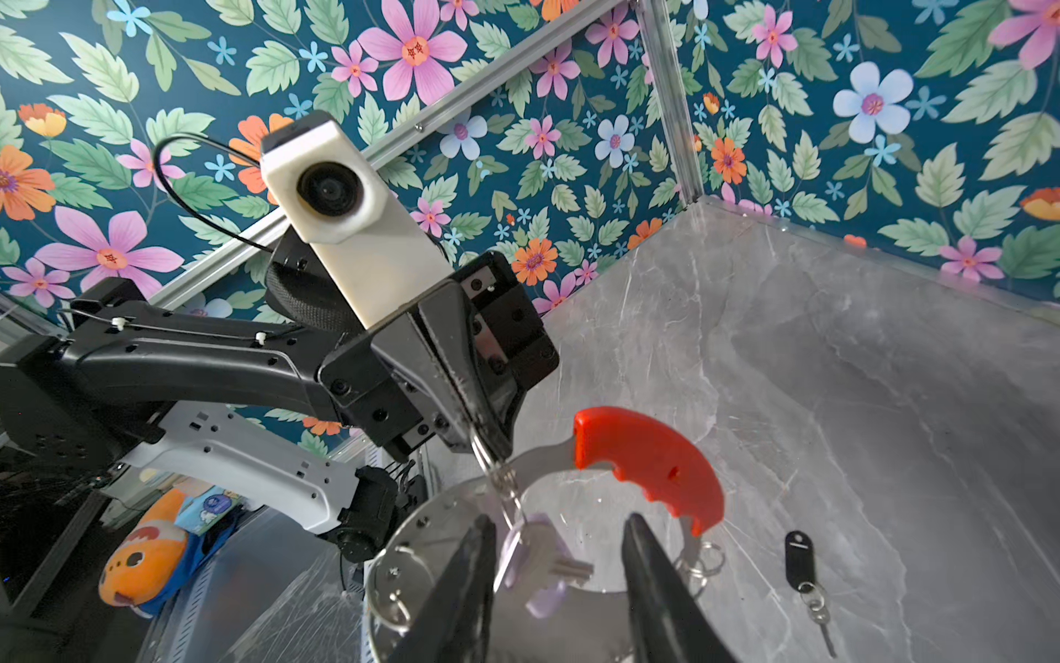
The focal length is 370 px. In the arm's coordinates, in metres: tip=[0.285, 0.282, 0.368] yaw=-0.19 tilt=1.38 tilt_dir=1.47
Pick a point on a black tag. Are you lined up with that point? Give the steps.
Black tag: pixel (800, 572)
Going straight down, the gripper lands: below the picture
Offset right in the picture ≈ 0.089 m
Offset up in the picture ≈ 0.084 m
Picture right, in the arm's axes = (cos(yaw), sin(yaw)) = (cos(-0.19), sin(-0.19)) = (0.982, -0.189)
Picture up, in the arm's axes = (-sin(yaw), cos(yaw)) = (0.189, 0.982)
Move = offset right · picture right + offset up · picture up = 0.089 · (0.982, -0.189) + 0.084 · (0.189, 0.982) = (0.103, 0.066) m
Goal = tip + move = (0.285, 0.282) + (0.103, 0.066) = (0.388, 0.348) m
Distance to move = √(0.103² + 0.066²) = 0.122 m
Lined up (within 0.02 m)? 0.122 ≥ 0.02, so no
